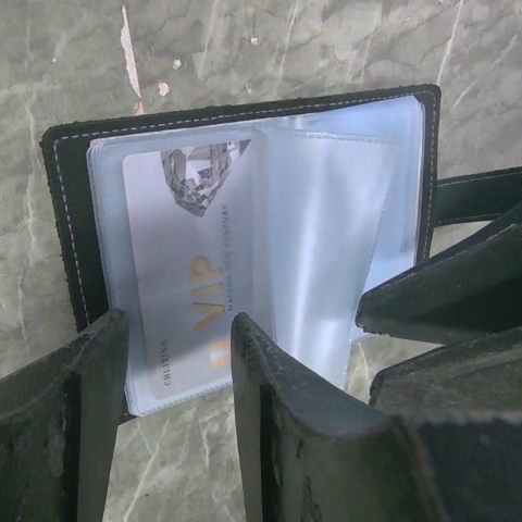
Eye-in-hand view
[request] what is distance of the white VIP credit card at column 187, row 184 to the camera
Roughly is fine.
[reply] About 6 inches
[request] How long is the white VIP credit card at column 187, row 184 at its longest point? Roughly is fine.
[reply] About 3 inches
